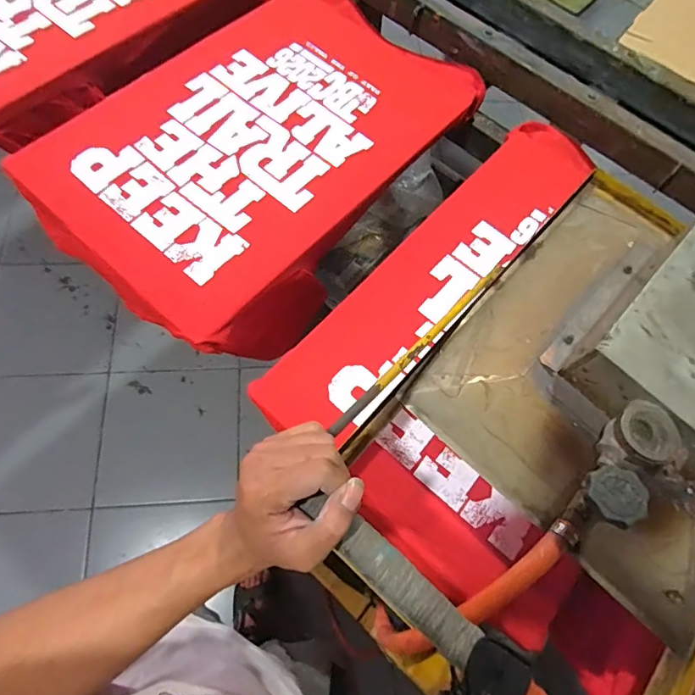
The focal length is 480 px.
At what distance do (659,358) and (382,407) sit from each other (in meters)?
0.254

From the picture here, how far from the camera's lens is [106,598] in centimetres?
35.0

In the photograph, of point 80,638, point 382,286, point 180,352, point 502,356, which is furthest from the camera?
point 180,352

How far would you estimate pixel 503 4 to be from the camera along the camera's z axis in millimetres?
849

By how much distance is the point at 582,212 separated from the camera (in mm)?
629

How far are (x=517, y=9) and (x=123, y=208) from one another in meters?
0.752

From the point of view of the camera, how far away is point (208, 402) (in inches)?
58.43

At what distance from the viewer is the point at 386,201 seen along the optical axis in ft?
4.248

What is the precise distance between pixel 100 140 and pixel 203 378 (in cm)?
92.8

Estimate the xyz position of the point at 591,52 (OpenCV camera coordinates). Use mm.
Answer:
(401, -488, 800)

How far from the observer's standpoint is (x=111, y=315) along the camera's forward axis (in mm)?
1549

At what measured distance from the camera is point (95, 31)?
767 millimetres

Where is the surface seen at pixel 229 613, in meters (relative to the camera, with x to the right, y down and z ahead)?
(-0.321, 0.717, 1.299)

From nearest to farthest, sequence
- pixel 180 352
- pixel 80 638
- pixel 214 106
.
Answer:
pixel 80 638 < pixel 214 106 < pixel 180 352

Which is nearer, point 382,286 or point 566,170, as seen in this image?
point 382,286

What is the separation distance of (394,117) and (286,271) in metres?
0.330

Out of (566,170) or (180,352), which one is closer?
(566,170)

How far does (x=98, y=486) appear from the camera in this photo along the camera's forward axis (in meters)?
1.362

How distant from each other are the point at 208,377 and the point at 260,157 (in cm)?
93.8

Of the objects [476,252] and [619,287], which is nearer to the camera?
[619,287]

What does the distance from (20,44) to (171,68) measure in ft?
0.801

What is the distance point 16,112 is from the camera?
2.310ft

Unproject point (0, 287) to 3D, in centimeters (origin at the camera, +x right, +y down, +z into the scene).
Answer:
(-113.8, -19.6, 153.3)
